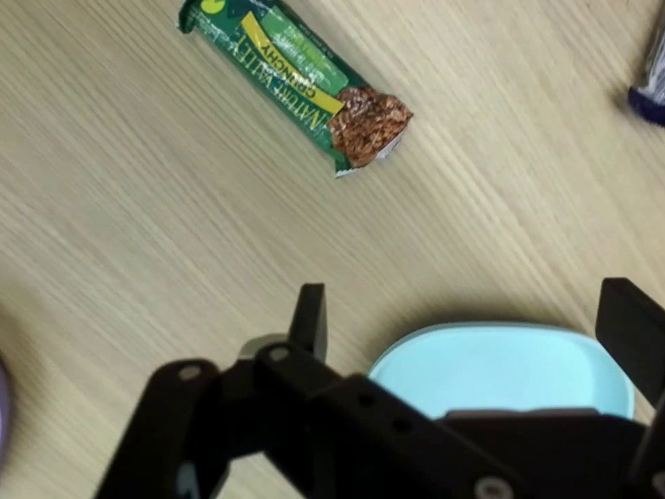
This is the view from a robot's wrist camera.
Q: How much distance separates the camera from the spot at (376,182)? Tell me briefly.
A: About 309 millimetres from the camera.
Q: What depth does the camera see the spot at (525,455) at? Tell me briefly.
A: Close to 84 millimetres.
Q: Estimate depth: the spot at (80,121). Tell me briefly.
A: The depth is 301 millimetres.
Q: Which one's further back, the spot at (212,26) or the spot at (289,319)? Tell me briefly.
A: the spot at (289,319)
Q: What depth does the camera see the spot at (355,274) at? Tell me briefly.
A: It's about 329 millimetres away.
